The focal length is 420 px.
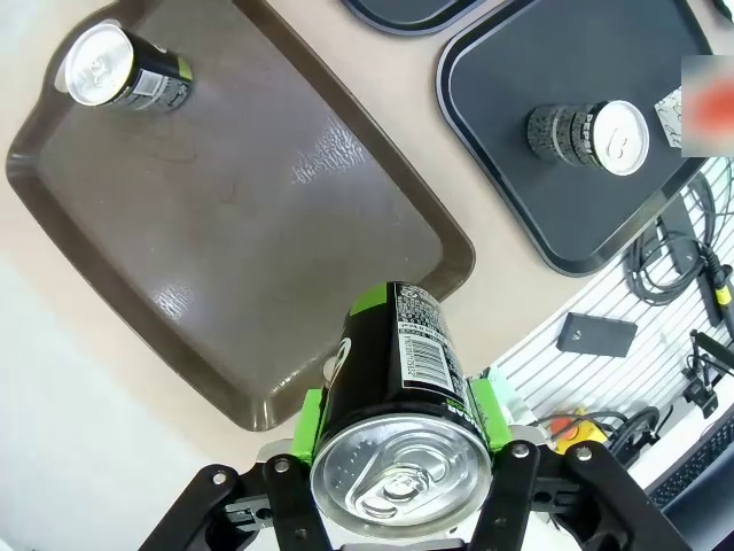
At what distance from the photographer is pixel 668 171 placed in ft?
1.203

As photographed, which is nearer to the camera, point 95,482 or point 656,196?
point 656,196

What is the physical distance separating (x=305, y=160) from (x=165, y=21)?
7.18 inches

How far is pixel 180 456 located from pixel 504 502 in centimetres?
46.8

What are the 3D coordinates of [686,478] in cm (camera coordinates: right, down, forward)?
(73.6, 45.3, 67.4)

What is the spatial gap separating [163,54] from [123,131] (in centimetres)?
10.6

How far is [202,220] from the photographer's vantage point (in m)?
0.344

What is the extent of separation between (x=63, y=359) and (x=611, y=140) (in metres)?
0.564

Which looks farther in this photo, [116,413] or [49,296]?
[116,413]

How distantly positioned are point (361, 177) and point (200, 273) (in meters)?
0.170

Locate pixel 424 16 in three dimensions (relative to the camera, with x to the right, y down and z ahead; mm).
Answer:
(49, -225, 302)

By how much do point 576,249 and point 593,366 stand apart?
0.349 m

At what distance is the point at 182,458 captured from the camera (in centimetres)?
44.0

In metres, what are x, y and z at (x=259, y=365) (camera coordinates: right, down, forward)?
(-0.106, 0.083, 0.397)

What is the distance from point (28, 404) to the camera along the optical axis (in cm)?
40.0

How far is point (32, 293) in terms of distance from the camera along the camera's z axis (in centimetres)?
35.1

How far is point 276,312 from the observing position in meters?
0.379

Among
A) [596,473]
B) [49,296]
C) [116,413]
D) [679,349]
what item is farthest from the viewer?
[679,349]

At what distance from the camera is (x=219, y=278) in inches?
14.32

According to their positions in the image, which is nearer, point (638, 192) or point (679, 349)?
point (638, 192)

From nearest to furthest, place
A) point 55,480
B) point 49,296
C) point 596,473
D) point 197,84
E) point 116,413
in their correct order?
point 596,473 < point 197,84 < point 49,296 < point 116,413 < point 55,480

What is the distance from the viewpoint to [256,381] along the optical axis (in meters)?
0.403

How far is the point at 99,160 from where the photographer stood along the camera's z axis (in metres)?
0.315
